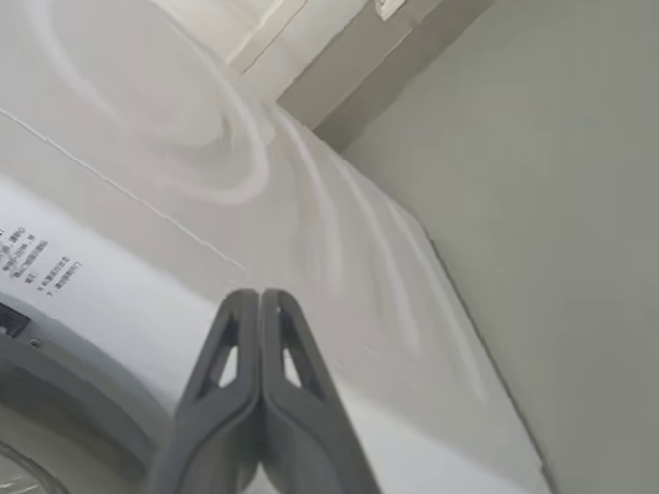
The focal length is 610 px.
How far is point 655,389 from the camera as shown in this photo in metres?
0.543

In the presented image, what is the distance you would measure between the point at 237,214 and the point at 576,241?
0.424 m

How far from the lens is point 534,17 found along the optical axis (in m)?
0.947

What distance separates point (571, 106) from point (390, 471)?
566mm

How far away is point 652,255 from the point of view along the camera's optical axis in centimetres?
61.3

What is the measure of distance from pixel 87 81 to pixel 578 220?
1.738 feet

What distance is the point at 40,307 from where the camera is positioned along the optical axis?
11.48 inches

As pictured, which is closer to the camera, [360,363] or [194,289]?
[194,289]

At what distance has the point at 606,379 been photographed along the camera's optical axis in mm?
579

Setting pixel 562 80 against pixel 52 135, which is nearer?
pixel 52 135

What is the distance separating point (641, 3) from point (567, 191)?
0.262 m

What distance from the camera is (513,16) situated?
0.998 m

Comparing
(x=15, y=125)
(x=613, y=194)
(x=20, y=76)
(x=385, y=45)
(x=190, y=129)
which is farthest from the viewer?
(x=385, y=45)

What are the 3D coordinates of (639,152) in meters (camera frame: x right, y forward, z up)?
(0.316, 0.685, 0.098)

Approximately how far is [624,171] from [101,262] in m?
0.584

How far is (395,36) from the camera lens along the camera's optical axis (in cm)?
113.0

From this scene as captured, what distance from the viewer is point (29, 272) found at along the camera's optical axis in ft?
0.920

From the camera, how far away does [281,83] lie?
122.2cm

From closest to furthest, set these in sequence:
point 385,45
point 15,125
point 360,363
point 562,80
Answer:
point 15,125 → point 360,363 → point 562,80 → point 385,45

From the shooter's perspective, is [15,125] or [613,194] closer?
[15,125]

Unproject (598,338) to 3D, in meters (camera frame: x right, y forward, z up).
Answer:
(0.244, 0.604, -0.085)

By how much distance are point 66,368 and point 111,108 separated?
0.172 meters

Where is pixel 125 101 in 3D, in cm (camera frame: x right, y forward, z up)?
(-13.5, 39.2, 9.7)
